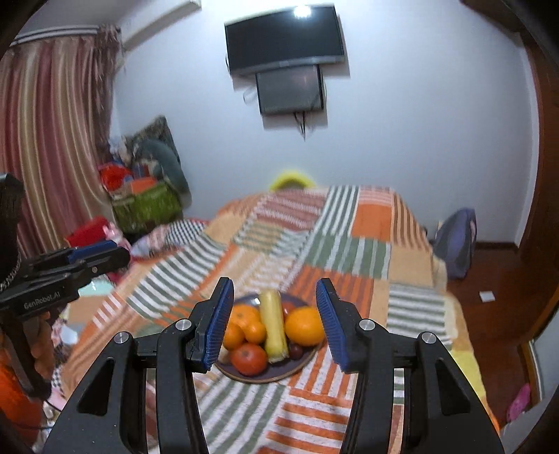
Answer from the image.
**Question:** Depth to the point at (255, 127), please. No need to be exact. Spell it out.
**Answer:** One hundred thirty-three centimetres

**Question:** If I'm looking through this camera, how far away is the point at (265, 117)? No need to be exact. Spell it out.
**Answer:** One hundred twenty-eight centimetres

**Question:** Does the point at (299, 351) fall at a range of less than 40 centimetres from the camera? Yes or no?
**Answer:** Yes

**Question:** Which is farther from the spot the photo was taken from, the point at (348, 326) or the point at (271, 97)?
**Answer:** The point at (271, 97)

